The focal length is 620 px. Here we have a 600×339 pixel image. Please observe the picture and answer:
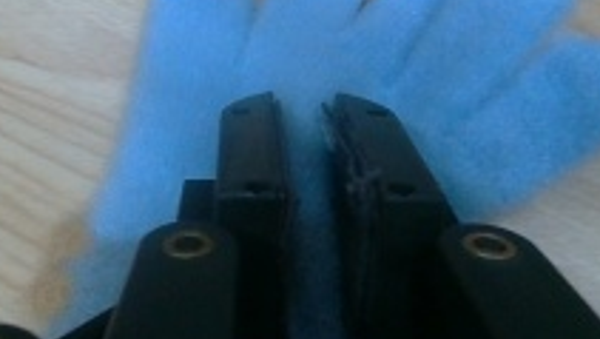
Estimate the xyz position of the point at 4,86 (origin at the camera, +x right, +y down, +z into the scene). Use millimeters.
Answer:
(-59, -16, 117)

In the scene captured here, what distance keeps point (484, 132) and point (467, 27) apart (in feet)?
0.065

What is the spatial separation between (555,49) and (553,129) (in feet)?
0.053

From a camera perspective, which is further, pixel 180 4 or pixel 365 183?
pixel 180 4

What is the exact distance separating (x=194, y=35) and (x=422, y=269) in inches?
2.20

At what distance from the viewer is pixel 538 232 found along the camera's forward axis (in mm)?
112

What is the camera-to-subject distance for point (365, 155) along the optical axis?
8.4 cm

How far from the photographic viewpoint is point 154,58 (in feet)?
0.352

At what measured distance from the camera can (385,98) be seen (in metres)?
0.105

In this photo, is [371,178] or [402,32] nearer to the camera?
[371,178]

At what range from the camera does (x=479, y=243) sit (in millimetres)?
74

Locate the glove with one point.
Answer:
(379,66)

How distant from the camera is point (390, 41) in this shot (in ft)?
0.356

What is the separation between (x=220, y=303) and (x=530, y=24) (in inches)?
3.06

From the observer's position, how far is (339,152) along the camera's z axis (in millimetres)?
93

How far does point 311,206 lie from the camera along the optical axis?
0.095 m

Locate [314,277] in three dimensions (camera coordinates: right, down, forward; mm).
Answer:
(2, 15, 91)

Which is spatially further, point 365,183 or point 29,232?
point 29,232
